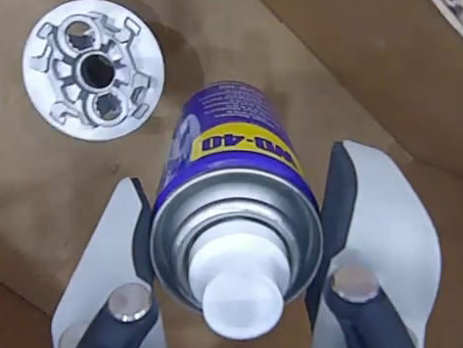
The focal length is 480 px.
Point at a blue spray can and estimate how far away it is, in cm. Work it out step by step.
Location: (236, 223)
Endpoints: (159, 189), (321, 234)
Span in pixels = √((321 - 159)² + (234 - 189)²) = 168 px
Real span ≈ 3.8 cm
Distance from the camera = focal length × real span / span in pixels = 480 × 3.8 / 168 = 10.9 cm
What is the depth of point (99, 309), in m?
0.089
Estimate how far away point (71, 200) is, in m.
0.268
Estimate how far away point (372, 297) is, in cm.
8.6
